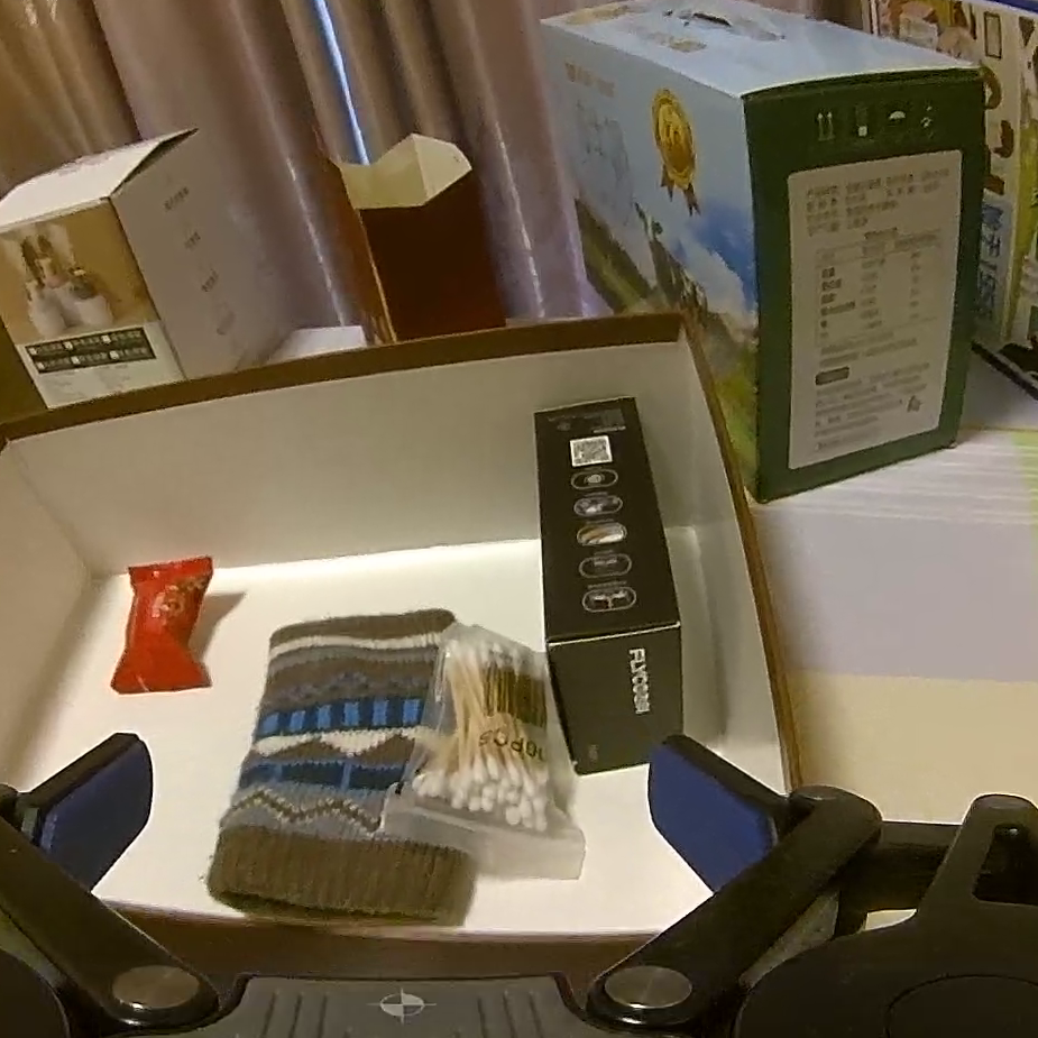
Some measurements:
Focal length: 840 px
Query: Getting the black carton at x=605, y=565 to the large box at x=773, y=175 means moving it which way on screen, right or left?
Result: Right.
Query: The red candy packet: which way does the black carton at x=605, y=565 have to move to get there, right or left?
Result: Left.
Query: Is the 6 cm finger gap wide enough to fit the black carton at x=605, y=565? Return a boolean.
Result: True
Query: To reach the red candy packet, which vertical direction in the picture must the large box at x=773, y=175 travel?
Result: Down.
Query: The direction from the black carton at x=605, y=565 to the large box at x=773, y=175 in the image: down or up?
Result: Up.
